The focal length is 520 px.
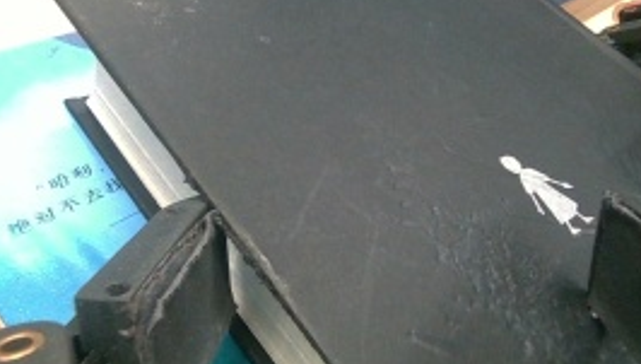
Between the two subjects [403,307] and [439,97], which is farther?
[439,97]

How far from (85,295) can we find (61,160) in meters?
0.083

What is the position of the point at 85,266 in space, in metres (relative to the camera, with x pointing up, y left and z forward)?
(-0.019, 0.053, 0.121)

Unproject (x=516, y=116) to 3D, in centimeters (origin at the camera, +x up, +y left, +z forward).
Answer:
(1.7, -5.1, 13.2)

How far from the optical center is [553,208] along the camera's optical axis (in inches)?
4.22

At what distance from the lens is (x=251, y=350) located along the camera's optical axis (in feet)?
0.329

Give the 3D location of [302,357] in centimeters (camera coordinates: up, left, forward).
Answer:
(-3.1, 0.3, 9.1)

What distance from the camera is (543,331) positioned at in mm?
87

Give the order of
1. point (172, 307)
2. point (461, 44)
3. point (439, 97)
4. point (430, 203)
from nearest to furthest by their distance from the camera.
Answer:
point (172, 307) → point (430, 203) → point (439, 97) → point (461, 44)

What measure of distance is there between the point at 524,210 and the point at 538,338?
28mm

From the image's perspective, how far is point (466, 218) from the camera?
0.099 m

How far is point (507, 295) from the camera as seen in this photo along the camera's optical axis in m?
0.090

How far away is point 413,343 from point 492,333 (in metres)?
0.015

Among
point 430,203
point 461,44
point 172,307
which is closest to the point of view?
point 172,307

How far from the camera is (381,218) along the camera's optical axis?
3.75 inches

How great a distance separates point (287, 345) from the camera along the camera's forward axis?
9.3cm

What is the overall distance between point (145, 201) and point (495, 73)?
0.099 m

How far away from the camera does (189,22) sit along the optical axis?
124mm

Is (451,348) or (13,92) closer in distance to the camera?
(451,348)

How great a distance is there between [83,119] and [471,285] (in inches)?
4.32

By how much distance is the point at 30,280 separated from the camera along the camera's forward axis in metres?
0.116

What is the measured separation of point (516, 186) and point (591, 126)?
4.6cm
